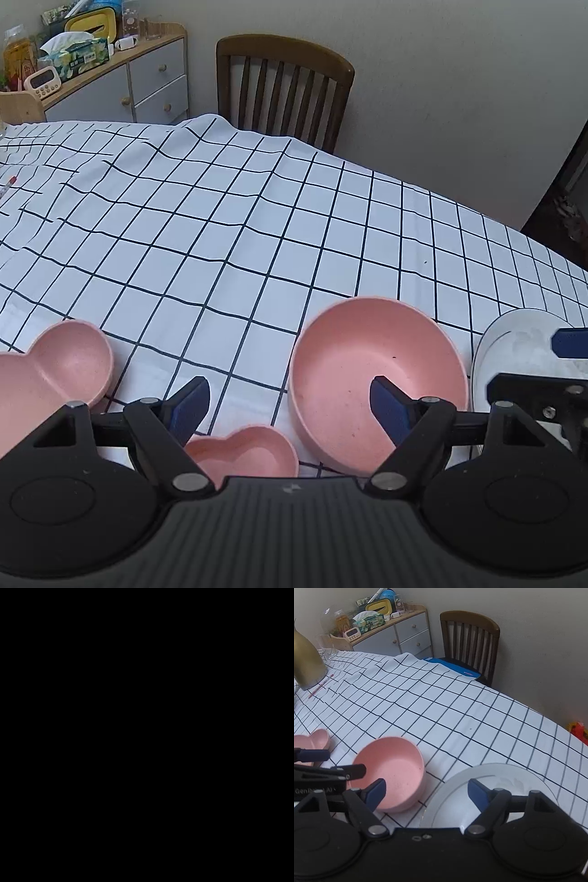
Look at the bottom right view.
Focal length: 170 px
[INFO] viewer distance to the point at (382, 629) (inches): 28.9
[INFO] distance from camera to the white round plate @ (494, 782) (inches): 9.3
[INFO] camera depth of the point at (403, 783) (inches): 9.9
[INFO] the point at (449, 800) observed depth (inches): 8.8
